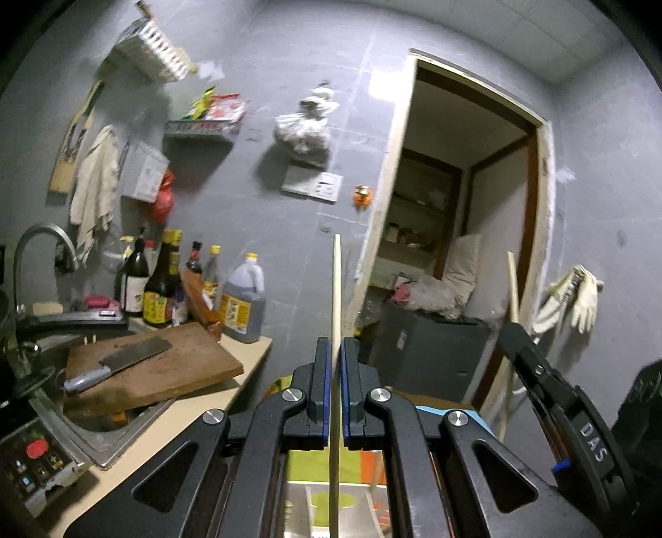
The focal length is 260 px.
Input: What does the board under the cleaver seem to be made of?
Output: Wood
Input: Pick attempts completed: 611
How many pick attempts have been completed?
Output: 611 pick attempts have been completed.
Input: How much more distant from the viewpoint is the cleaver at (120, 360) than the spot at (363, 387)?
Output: It's 26.3 cm farther away.
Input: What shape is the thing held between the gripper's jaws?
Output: Long, thin and straight
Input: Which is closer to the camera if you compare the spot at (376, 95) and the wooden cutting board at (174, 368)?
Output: The wooden cutting board at (174, 368), it seems.
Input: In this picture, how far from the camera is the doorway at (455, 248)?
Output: The camera is 176.1 cm from the doorway at (455, 248).
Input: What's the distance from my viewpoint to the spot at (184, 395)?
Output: Approximately 37.1 cm.
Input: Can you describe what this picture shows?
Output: A black two-jawed gripper holds a thin, light-coloured stick upright in a grey-walled kitchen, with a cleaver on a cutting board over the sink, bottles on the counter and an open doorway behind.
